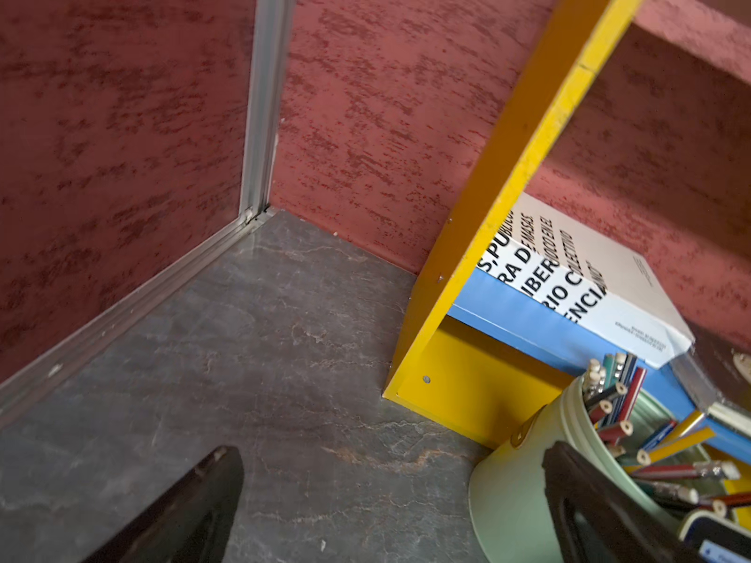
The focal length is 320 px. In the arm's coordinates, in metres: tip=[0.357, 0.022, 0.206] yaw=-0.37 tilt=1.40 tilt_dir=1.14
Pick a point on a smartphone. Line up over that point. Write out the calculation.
Smartphone: at (733, 541)
Where the gripper would land: below the picture
Error right in the picture ~ 0.198 m
Error up in the picture ~ 0.008 m
Picture right, in the arm's axes = (cos(yaw), sin(yaw)) = (cos(-0.37), sin(-0.37)) = (0.932, -0.362)
Picture up, in the arm's axes = (-sin(yaw), cos(yaw)) = (0.362, 0.932)
Move = error right * picture right + error up * picture up = 0.198 * (0.932, -0.362) + 0.008 * (0.362, 0.932) = (0.187, -0.064) m
New position = tip + move = (0.357, 0.022) + (0.187, -0.064) = (0.544, -0.042) m
Distance to move = sqrt(0.187**2 + (-0.064)**2) = 0.198 m
Already lined up (within 0.02 m)? 0.198 >= 0.02, so no
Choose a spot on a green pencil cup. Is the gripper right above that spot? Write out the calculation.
Green pencil cup: at (515, 487)
Where the gripper would land: below the picture
Error right in the picture ~ 0.154 m
Error up in the picture ~ 0.064 m
Picture right, in the arm's axes = (cos(yaw), sin(yaw)) = (cos(-0.37), sin(-0.37)) = (0.932, -0.362)
Picture up, in the arm's axes = (-sin(yaw), cos(yaw)) = (0.362, 0.932)
Move = error right * picture right + error up * picture up = 0.154 * (0.932, -0.362) + 0.064 * (0.362, 0.932) = (0.167, 0.004) m
New position = tip + move = (0.357, 0.022) + (0.167, 0.004) = (0.524, 0.026) m
Distance to move = sqrt(0.167**2 + 0.004**2) = 0.167 m
Lined up (within 0.02 m)? 0.167 >= 0.02, so no
